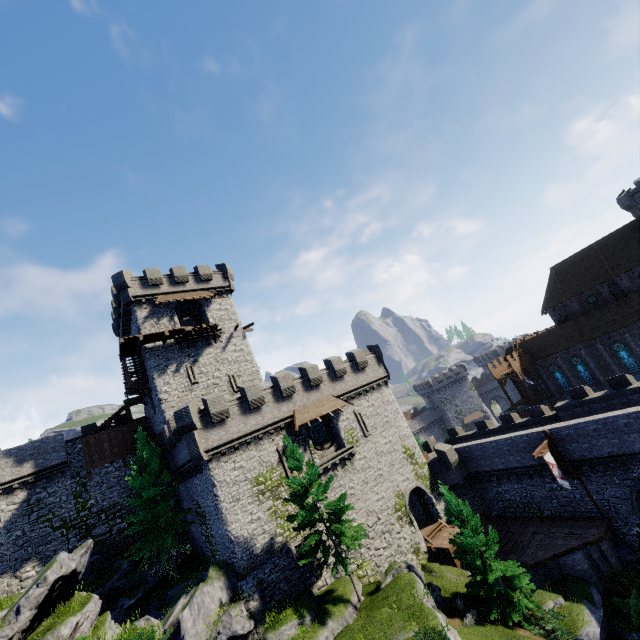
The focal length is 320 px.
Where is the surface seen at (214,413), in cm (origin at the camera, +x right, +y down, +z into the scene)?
(-767, 680, 2327)

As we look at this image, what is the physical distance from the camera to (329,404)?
28438mm

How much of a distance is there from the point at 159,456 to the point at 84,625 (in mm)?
11598

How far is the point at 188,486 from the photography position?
2733cm

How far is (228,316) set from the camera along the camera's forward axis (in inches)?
1366

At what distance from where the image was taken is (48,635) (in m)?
15.4

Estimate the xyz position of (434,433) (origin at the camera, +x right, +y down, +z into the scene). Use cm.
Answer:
(2769, 2744, 7738)

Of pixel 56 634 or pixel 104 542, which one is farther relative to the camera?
pixel 104 542

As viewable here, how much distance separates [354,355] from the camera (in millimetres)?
32406

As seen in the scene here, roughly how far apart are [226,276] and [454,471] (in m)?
31.2

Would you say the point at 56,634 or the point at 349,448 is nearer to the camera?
the point at 56,634

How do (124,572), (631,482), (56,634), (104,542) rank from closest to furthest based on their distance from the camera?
(56,634) < (631,482) < (124,572) < (104,542)

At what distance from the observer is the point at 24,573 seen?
2458 centimetres

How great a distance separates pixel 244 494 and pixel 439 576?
15.9 m

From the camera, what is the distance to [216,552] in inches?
920

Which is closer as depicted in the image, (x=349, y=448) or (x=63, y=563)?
(x=63, y=563)

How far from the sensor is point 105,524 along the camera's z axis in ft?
92.3

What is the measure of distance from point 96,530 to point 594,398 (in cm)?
4332

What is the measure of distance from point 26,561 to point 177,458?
1347cm

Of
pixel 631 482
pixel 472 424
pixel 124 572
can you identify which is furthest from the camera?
pixel 472 424

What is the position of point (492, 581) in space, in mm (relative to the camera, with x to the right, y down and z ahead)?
(10251, 15539, 19016)

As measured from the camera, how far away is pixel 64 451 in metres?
28.7

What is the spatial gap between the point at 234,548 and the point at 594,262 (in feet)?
180
